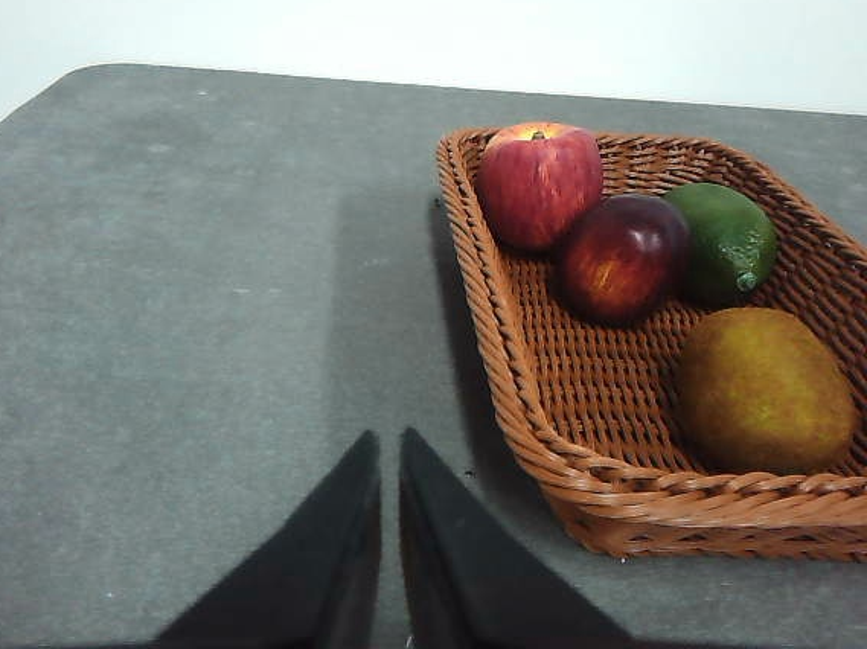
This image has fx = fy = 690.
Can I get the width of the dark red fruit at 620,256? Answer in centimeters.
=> 6.8 centimeters
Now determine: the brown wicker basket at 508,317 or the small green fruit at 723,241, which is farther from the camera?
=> The small green fruit
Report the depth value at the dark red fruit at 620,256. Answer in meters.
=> 0.321 meters
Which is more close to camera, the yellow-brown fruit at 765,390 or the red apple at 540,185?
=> The yellow-brown fruit
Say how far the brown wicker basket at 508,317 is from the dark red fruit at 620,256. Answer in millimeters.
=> 95 millimeters
